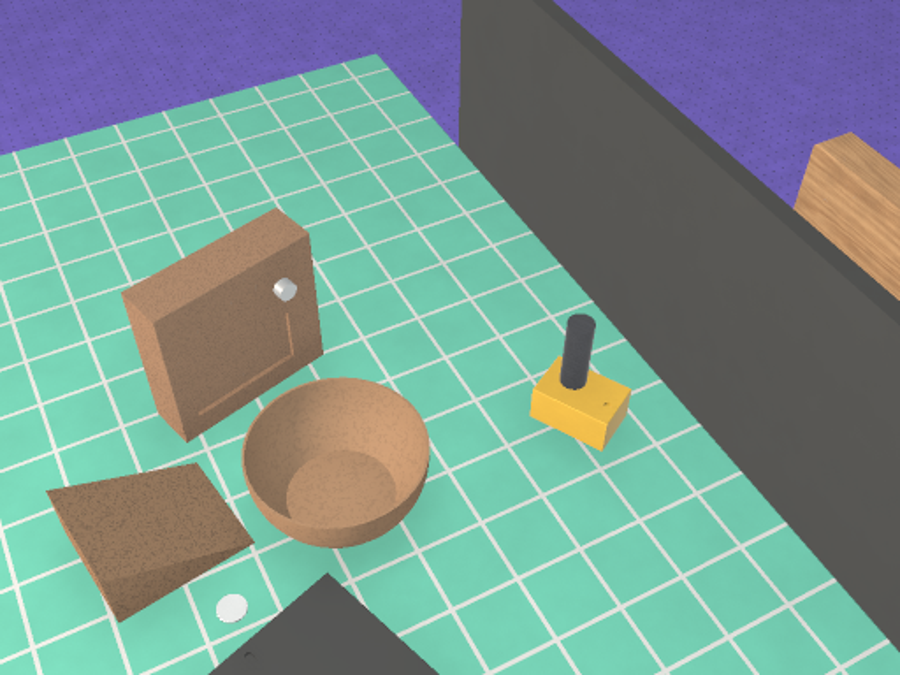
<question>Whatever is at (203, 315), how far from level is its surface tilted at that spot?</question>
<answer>approx. 90°</answer>
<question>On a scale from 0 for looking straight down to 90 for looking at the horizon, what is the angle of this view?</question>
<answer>approx. 43°</answer>
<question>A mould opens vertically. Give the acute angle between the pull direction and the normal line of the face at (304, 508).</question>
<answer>approx. 0°</answer>
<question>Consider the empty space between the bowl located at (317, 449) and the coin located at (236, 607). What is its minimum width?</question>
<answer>approx. 55 millimeters</answer>
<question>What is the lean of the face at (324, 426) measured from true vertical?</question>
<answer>approx. 32°</answer>
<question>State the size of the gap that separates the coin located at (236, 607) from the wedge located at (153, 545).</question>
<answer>approx. 28 millimeters</answer>
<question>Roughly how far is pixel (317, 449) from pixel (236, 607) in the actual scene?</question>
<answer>approx. 148 millimeters</answer>
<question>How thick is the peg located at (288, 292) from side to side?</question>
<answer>approx. 16 millimeters</answer>
